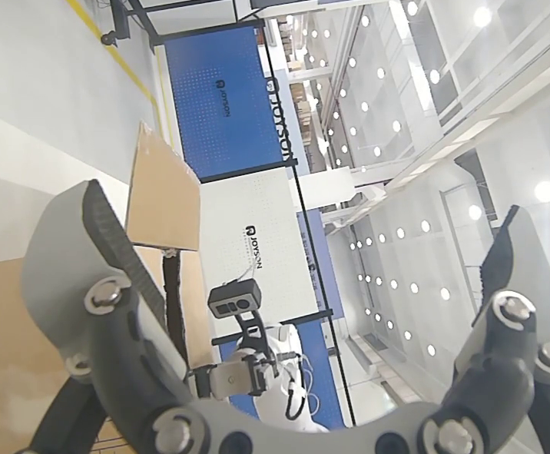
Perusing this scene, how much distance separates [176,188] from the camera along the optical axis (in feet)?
1.49

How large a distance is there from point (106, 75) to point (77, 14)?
37.5 centimetres

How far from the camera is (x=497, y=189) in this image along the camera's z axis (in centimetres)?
495.0

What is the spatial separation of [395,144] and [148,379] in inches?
272.36

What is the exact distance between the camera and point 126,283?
90 mm

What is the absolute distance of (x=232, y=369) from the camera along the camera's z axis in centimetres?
48.4

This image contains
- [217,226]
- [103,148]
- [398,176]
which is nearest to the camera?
[103,148]

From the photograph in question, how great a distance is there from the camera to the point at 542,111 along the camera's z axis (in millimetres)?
4280

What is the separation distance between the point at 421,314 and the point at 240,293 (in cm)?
725.8

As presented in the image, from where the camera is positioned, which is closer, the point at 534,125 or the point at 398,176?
the point at 534,125

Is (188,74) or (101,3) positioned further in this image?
(188,74)

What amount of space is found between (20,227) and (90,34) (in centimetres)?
226.3

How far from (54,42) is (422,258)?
6409 millimetres

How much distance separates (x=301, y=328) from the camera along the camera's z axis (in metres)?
3.31

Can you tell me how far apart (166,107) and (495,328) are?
372.4 centimetres

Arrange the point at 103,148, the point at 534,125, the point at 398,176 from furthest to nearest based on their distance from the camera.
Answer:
the point at 398,176, the point at 534,125, the point at 103,148

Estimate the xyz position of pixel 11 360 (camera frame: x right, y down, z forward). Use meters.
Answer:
(-0.219, 0.111, 0.330)

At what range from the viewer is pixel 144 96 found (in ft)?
10.05

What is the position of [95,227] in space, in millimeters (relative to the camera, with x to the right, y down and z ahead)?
(-45, 0, 98)

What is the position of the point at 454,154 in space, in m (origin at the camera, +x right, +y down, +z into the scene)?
(2.978, -1.200, 5.736)

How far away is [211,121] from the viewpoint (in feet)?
11.23

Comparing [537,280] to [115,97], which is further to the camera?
[115,97]

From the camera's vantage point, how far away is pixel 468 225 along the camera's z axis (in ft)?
18.77
